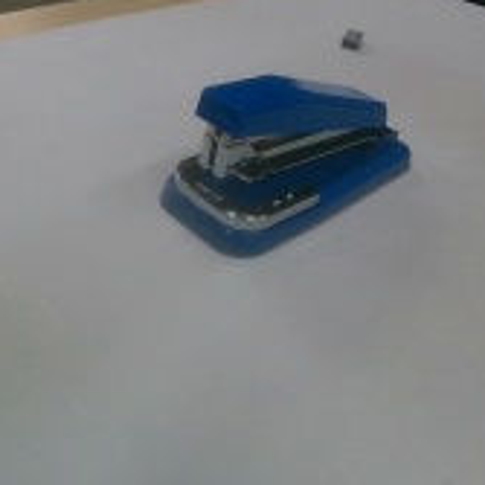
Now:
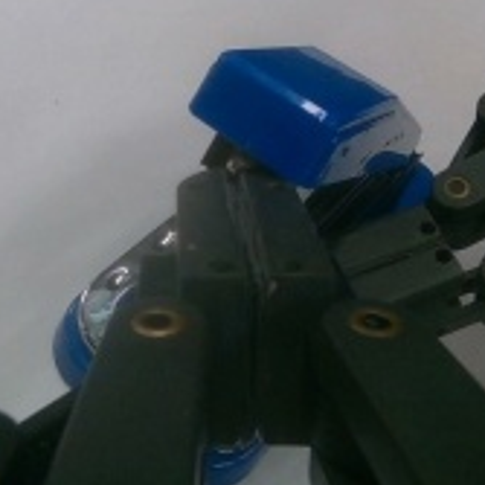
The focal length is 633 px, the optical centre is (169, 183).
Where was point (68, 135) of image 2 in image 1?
[179, 123]
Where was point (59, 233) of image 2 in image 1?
[169, 161]
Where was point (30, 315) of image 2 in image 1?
[150, 189]
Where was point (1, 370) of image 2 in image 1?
[133, 206]
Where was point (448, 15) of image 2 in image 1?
[456, 85]
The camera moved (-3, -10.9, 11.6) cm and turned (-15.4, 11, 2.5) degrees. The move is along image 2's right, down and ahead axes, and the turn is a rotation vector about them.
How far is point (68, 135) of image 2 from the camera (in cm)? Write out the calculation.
In image 1: (179, 123)
Lens distortion: small
Without the rotation = (179, 123) rotated by (15.4, -11, -2.5) degrees = (45, -58)
Disparity in y = -58 - 135 = -193 px
Pixels from centre = -58 - 183 = -241 px
Depth = (focal length * move down - pixels from centre * move ahead) / disparity = (633 * (-10.9) - (-241) * 11.6) / (-193) = (-6899.7 - (-2795.6)) / (-193) = -4104.1 / (-193) = 21.3 cm
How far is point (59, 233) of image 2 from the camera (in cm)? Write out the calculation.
In image 1: (169, 161)
Lens distortion: small
Without the rotation = (169, 161) rotated by (15.4, -11, -2.5) degrees = (37, -15)
Disparity in y = -15 - 233 = -248 px
Pixels from centre = -15 - 183 = -198 px
Depth = (focal length * move down - pixels from centre * move ahead) / disparity = (633 * (-10.9) - (-198) * 11.6) / (-248) = (-6899.7 - (-2296.8)) / (-248) = -4602.9 / (-248) = 18.6 cm
